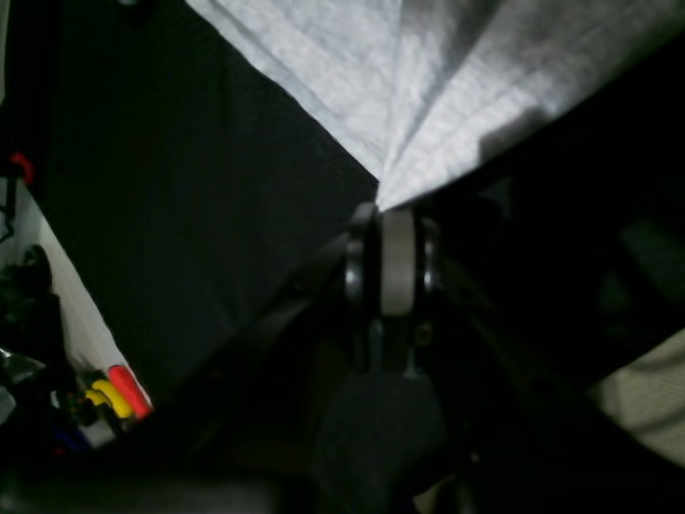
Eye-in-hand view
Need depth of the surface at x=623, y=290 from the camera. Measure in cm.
About 13.4 centimeters.
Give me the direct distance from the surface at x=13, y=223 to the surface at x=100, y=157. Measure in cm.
It's about 37.1 centimeters.
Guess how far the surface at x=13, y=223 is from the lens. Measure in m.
About 0.703 meters.
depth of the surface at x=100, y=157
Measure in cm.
The camera is 45.8 centimeters from the surface at x=100, y=157.
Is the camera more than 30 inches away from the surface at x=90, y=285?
No
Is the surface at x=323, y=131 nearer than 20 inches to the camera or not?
Yes
